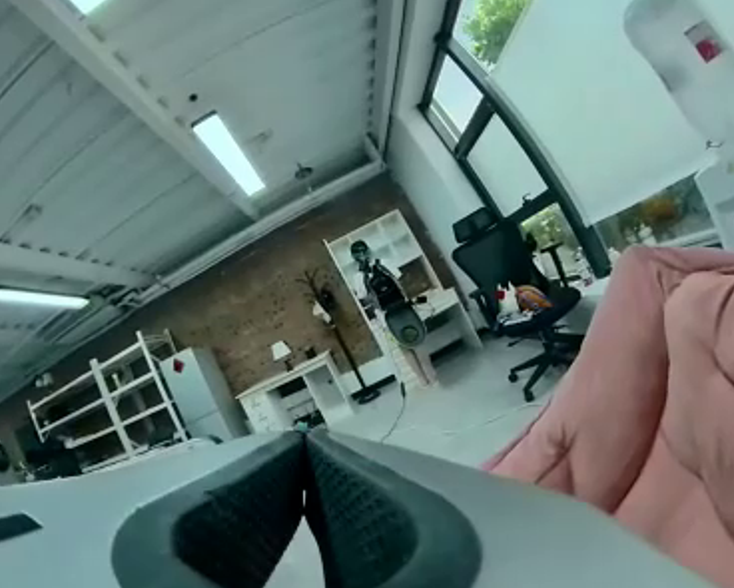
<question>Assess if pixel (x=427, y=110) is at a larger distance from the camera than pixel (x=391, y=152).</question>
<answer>No.</answer>
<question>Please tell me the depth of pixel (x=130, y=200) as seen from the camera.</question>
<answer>2.40 m.</answer>
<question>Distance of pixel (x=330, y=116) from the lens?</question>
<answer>3.08 m.</answer>
